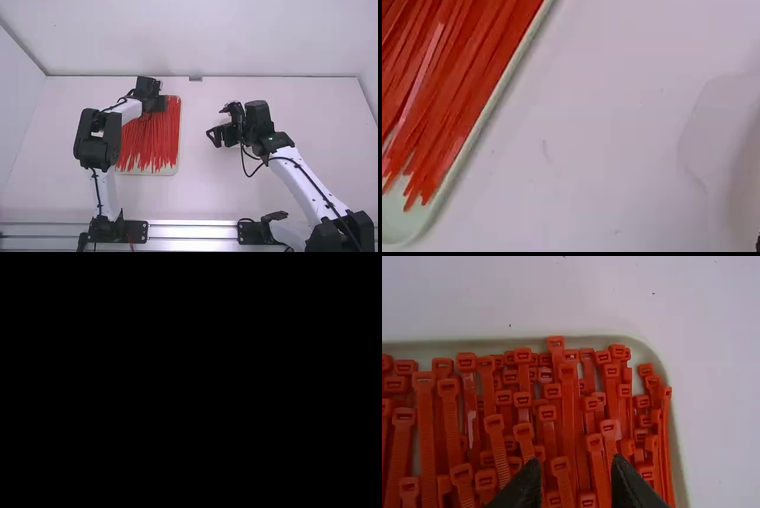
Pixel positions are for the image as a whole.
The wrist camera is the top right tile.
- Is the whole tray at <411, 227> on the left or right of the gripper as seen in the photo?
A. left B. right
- A
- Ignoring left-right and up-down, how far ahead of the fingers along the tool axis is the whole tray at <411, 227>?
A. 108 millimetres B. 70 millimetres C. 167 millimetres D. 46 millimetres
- C
